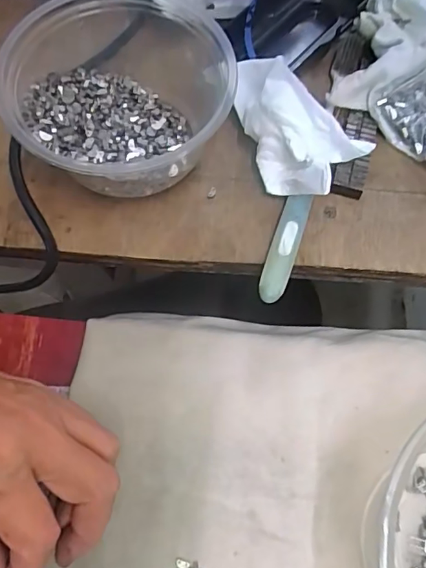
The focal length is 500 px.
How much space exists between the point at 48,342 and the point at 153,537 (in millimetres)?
123

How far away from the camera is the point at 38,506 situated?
20.6 cm

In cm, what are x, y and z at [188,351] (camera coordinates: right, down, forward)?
(-1.4, 3.8, 28.3)

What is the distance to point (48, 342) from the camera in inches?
11.52

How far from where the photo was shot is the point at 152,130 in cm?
27.8

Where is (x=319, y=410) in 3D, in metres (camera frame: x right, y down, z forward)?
(0.059, 0.070, 0.271)

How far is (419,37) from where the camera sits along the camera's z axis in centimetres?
29.1

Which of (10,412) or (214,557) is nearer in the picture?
(10,412)

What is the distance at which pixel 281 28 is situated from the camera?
0.33 meters

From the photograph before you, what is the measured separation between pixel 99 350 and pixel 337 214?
6.12 inches

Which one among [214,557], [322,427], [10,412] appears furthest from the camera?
[322,427]

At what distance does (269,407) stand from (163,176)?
0.13 m

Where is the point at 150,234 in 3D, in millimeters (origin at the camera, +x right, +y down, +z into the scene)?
(-34, -27, 276)

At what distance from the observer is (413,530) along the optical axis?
24.9 centimetres

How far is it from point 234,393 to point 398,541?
0.365ft

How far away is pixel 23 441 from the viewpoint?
8.12 inches

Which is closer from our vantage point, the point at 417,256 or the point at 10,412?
the point at 10,412

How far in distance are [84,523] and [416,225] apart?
22.9 centimetres

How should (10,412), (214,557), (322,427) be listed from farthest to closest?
1. (322,427)
2. (214,557)
3. (10,412)

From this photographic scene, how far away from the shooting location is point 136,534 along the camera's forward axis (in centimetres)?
24.4

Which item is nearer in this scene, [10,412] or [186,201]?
[10,412]

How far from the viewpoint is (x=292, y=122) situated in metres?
0.26

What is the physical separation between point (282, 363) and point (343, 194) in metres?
0.10
